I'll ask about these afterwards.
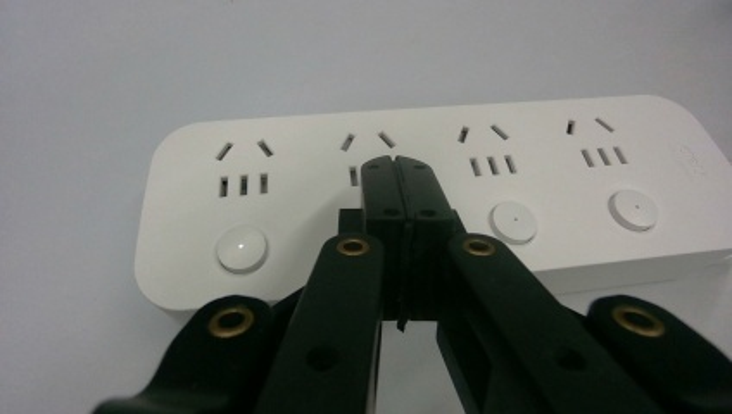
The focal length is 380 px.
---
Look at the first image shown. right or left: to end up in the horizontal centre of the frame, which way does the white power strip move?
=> Left
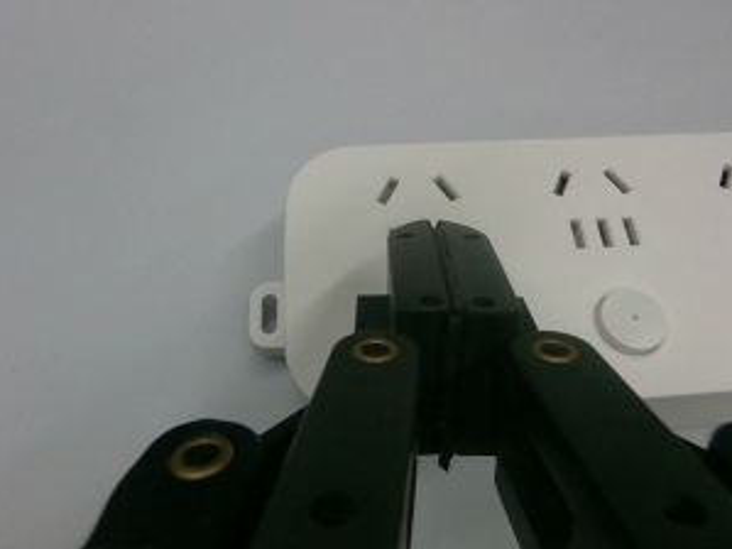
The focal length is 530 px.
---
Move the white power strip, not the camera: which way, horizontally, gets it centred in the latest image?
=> Left
